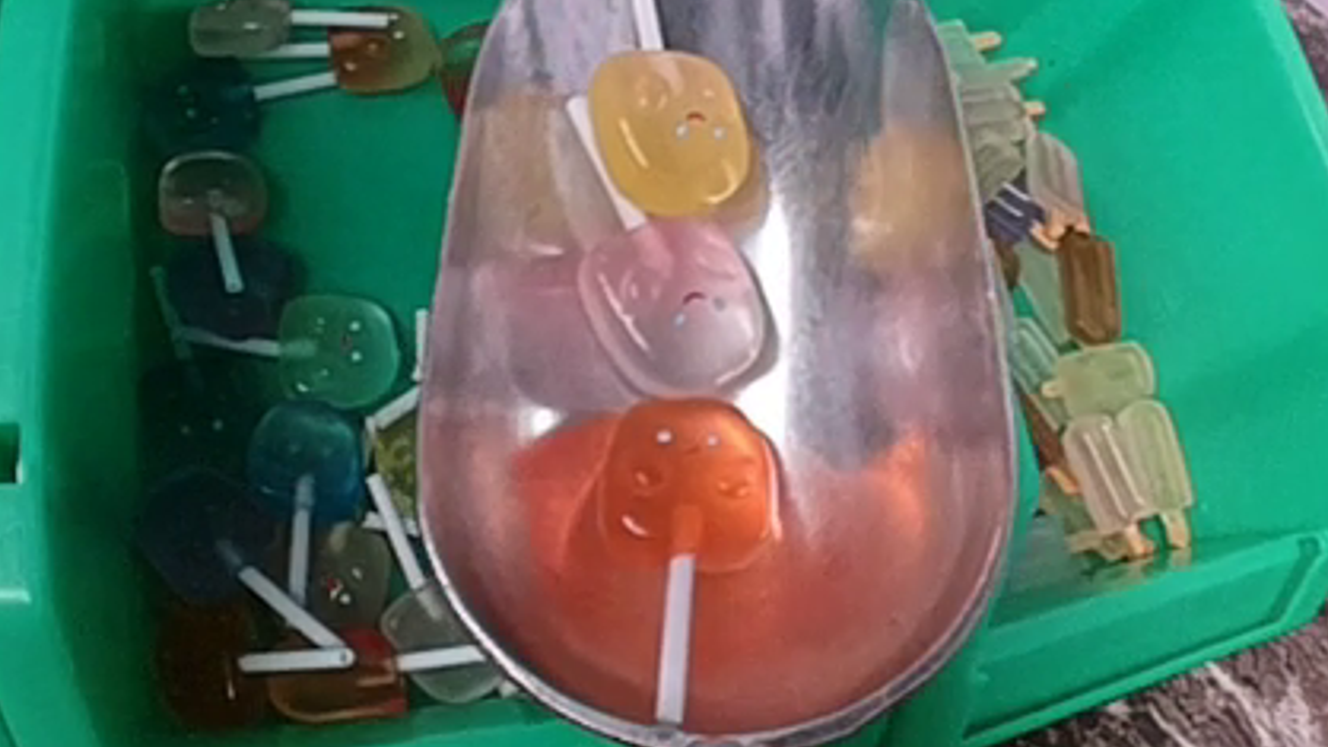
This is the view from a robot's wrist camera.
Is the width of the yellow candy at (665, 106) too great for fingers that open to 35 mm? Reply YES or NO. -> NO
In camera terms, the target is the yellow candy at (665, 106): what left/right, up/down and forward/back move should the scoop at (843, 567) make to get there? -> Left by 18 mm / up by 46 mm / forward by 26 mm
